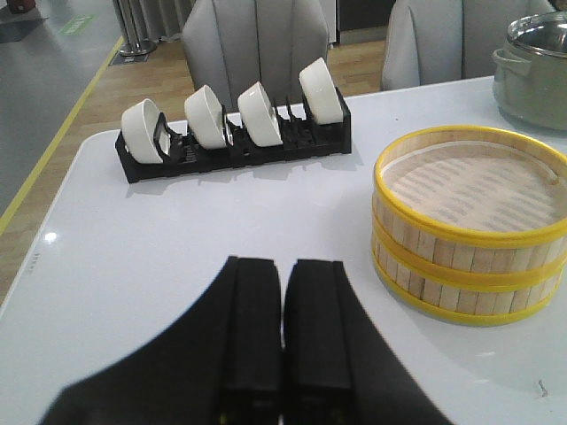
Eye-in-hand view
<question>Please report the distance between the lens and the spot at (x=354, y=400). Round it. Spell it out.</question>
<answer>Seven centimetres.</answer>
<question>Not the pixel distance, the real one: how far is the spot at (x=354, y=400) from the spot at (x=51, y=243)? Round it. Spell it out.</question>
<answer>Seventy centimetres.</answer>
<question>From where this photo was taken, how far away is the spot at (x=51, y=243)? Round it. Spell it out.</question>
<answer>Sixty-six centimetres.</answer>
<question>Tell me how far into the scene the spot at (x=411, y=266) sits, measured from the camera. Round it. Spell it out.</question>
<answer>Forty-eight centimetres.</answer>
<question>Which is nearer to us in this shot, the spot at (x=173, y=269) or the spot at (x=315, y=104)?</question>
<answer>The spot at (x=173, y=269).</answer>
<question>If I'm looking through this camera, how far away is the spot at (x=85, y=216)? Round it. Spell it out.</question>
<answer>Seventy-one centimetres.</answer>
